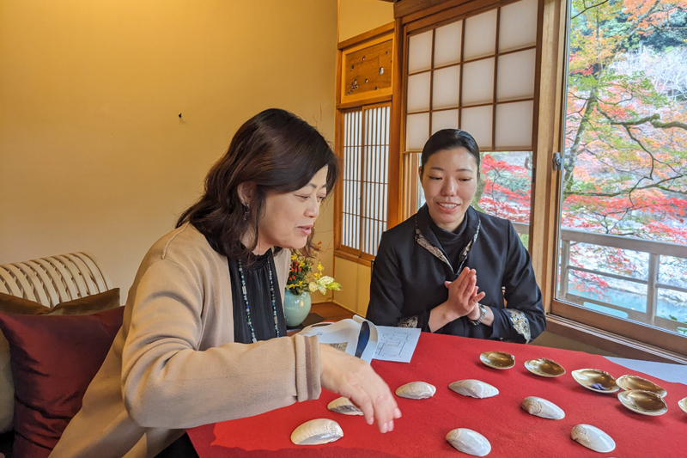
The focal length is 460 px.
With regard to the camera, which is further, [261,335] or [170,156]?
[170,156]

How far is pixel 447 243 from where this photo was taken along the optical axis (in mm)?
1698

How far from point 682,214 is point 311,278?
124 inches

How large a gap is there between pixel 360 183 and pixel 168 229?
1916 millimetres

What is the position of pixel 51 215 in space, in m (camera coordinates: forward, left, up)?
(3.53, 2.24, 0.11)

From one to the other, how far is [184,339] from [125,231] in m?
3.34

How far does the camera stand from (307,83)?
4.65 m

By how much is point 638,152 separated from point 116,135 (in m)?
3.72

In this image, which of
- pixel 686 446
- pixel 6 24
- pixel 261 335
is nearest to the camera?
pixel 686 446

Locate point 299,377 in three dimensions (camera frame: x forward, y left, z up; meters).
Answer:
(0.77, 0.07, -0.25)

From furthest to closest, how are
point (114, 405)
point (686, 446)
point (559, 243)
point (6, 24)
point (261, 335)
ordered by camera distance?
point (6, 24)
point (559, 243)
point (261, 335)
point (114, 405)
point (686, 446)

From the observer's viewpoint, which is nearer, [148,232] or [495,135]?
[495,135]

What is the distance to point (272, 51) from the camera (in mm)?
4406

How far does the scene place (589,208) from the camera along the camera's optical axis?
9.69 ft

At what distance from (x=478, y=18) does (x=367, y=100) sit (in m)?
1.48

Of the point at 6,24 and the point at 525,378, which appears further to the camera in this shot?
the point at 6,24

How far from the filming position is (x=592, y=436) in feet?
2.74

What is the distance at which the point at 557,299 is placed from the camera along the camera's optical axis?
8.77 ft

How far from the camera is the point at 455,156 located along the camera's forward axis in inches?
65.2

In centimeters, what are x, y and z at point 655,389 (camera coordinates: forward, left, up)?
(102, -69, -36)

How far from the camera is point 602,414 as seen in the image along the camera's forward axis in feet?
3.08

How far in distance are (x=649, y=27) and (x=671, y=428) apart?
7.96ft

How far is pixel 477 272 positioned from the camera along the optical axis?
1.67m
